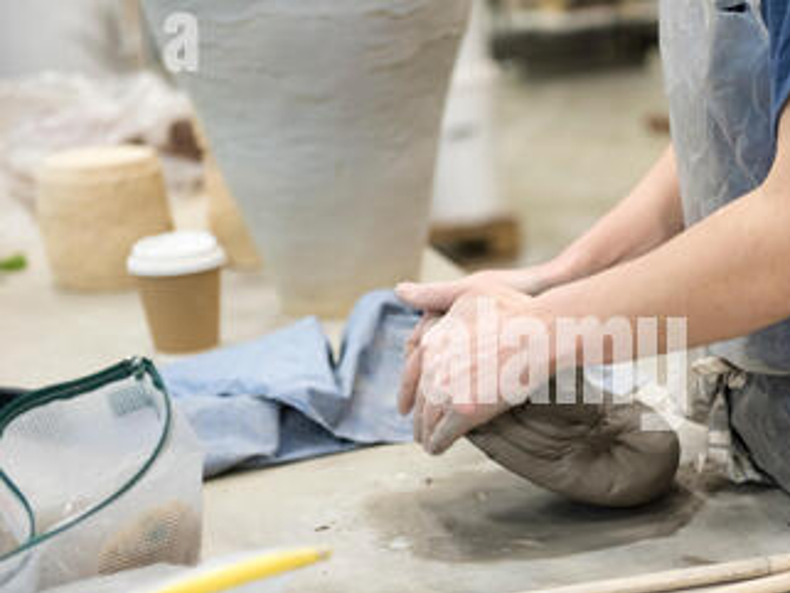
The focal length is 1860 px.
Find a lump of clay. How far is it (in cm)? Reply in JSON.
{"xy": [584, 449], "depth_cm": 136.3}
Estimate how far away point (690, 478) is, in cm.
143.2
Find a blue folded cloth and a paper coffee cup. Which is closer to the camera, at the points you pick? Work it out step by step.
Blue folded cloth: pixel (299, 390), depth ≈ 153.1 cm
Paper coffee cup: pixel (180, 289), depth ≈ 175.8 cm
Depths: 153.1 < 175.8
Closer: blue folded cloth
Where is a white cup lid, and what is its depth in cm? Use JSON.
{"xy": [175, 254], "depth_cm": 174.7}
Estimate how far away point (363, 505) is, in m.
1.421
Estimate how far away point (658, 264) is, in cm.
122.3
